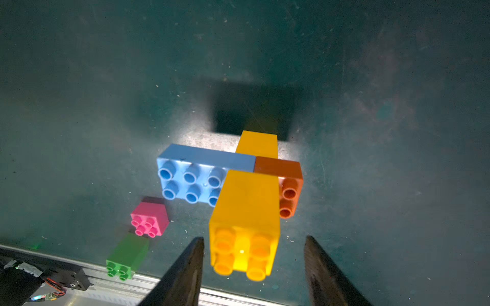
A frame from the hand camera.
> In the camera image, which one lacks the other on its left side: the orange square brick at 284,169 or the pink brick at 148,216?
the pink brick
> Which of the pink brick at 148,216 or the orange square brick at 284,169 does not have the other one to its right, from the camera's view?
the orange square brick
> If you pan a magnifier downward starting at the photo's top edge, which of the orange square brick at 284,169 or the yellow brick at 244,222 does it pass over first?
the orange square brick
